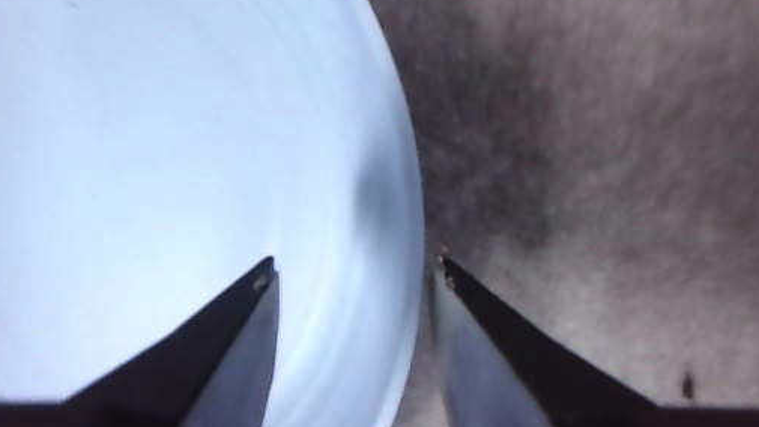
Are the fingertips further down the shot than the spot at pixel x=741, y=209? yes
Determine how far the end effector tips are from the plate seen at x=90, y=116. 0.097 metres
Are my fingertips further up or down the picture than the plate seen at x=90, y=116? down
